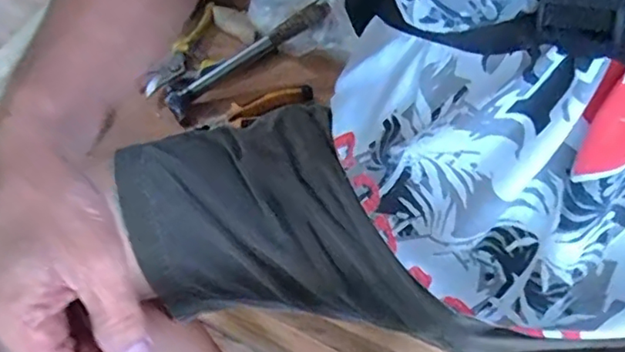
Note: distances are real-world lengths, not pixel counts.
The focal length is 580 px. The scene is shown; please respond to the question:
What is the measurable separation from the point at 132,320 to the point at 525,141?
21.6cm

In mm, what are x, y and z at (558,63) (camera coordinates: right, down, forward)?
(106, -49, 257)

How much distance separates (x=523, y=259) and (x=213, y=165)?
262 millimetres

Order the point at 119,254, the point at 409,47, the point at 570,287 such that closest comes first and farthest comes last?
the point at 119,254, the point at 570,287, the point at 409,47

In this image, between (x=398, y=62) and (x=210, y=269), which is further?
(x=210, y=269)

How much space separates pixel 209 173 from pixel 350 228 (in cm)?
12.8

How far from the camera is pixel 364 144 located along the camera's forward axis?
0.434 metres

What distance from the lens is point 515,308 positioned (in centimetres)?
36.9

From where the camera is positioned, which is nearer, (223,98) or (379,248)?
(379,248)

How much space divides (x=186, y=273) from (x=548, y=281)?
0.957 ft

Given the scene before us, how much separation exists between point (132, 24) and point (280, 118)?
18.9cm

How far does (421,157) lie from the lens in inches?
14.21

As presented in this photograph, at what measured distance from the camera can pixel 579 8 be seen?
22.1cm

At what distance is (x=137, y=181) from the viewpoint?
1.567ft

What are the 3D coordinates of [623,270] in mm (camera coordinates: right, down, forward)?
(176, 54, 336)

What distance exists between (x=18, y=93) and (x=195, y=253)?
241 mm

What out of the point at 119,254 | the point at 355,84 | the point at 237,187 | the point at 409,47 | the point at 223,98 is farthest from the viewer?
the point at 223,98

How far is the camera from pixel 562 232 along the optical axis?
0.309 metres

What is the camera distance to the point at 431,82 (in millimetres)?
354

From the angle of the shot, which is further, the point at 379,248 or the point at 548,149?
the point at 379,248

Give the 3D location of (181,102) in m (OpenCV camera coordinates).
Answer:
(-0.160, -0.090, 0.700)

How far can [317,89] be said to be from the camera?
75.3 cm

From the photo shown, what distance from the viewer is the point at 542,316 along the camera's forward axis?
356 millimetres
